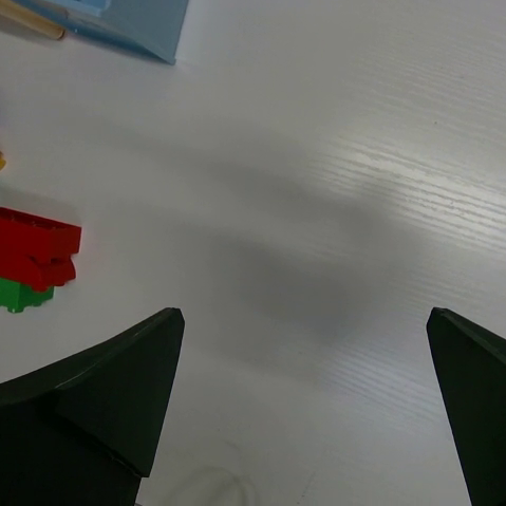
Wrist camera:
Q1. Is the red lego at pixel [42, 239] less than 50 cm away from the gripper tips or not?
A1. Yes

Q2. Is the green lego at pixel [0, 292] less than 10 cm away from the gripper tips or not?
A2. No

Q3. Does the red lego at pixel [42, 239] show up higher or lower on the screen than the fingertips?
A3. Higher

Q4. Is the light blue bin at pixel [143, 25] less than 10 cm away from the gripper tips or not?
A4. No

